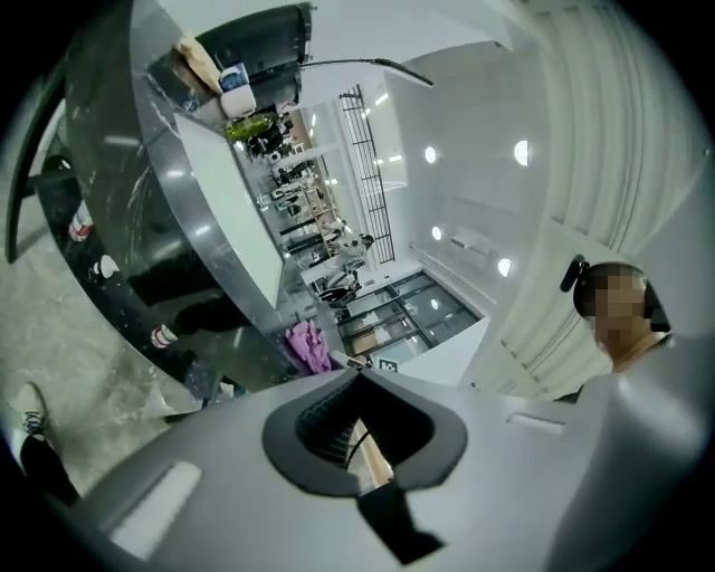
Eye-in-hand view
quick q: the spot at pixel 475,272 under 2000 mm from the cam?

No

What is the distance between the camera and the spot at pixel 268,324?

27.0 cm

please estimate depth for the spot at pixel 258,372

27.7 cm

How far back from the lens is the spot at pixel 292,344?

32.5 cm

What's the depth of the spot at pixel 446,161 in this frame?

397.4 cm

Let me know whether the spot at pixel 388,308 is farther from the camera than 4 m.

Yes

